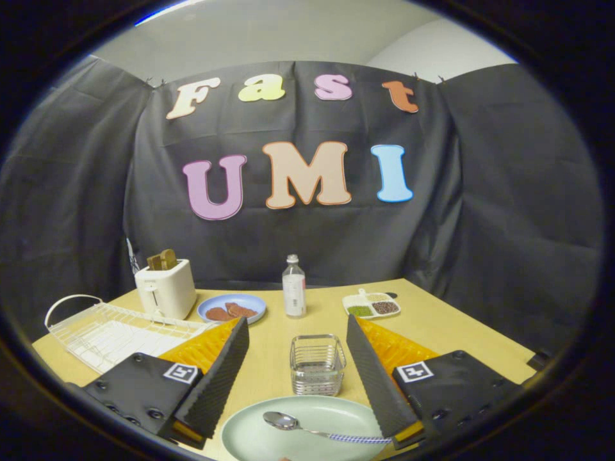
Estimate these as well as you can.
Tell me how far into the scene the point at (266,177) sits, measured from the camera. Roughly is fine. 854 millimeters.
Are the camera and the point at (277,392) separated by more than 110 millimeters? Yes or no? Yes.
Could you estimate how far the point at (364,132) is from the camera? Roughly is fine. 873 millimeters.
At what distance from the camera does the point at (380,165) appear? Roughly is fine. 891 millimeters.
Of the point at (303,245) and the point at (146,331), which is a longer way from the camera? The point at (303,245).
